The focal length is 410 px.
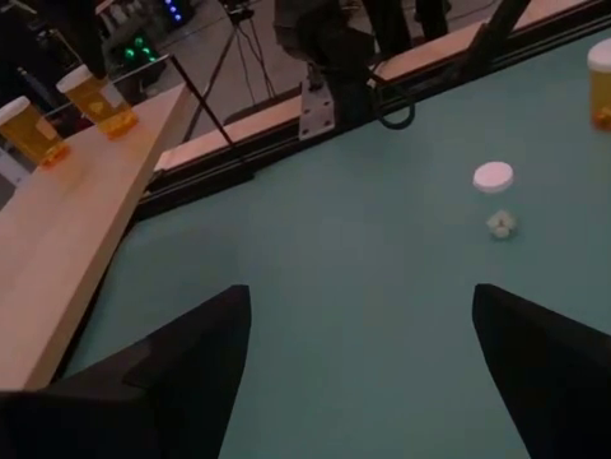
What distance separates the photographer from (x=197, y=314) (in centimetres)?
8.8

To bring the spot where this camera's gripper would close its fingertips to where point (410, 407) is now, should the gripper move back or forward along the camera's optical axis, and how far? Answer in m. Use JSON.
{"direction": "forward", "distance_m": 0.158}

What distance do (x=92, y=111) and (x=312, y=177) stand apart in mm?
239

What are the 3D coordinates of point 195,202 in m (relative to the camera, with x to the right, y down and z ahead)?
(-0.154, -0.038, 0.585)

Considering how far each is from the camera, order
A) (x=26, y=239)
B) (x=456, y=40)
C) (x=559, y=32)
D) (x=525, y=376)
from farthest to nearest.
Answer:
(x=456, y=40) → (x=559, y=32) → (x=26, y=239) → (x=525, y=376)

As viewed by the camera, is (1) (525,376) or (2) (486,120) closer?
(1) (525,376)

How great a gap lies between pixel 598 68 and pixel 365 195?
0.226 metres

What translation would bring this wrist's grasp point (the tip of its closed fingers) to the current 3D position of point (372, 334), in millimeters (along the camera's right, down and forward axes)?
(36, 61, 208)

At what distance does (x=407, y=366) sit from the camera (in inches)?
11.27

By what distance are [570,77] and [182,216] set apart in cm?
49.3

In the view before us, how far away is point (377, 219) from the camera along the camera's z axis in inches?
15.66

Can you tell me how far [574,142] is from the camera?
0.354 m

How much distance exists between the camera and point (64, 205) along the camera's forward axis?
0.363m

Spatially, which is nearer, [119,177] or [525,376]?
[525,376]

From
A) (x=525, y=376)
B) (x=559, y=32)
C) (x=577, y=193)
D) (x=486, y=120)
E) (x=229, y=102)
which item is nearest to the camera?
(x=525, y=376)

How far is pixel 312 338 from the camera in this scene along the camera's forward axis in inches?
13.33

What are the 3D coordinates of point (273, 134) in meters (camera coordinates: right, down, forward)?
(-0.045, -0.132, 0.579)

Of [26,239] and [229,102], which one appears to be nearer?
[26,239]

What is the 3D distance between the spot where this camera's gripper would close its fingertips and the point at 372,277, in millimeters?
250

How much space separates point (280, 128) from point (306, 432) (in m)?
0.408

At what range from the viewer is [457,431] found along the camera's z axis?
0.244 metres

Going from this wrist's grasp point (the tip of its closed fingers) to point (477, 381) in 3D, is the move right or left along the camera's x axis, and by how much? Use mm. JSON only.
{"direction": "right", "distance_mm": 96}

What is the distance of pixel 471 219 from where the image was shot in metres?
0.348

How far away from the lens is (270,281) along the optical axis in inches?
16.07

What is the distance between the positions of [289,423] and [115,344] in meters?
0.247

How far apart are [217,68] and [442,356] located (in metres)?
3.665

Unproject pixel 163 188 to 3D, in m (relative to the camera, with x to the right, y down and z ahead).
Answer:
(-0.209, -0.061, 0.619)
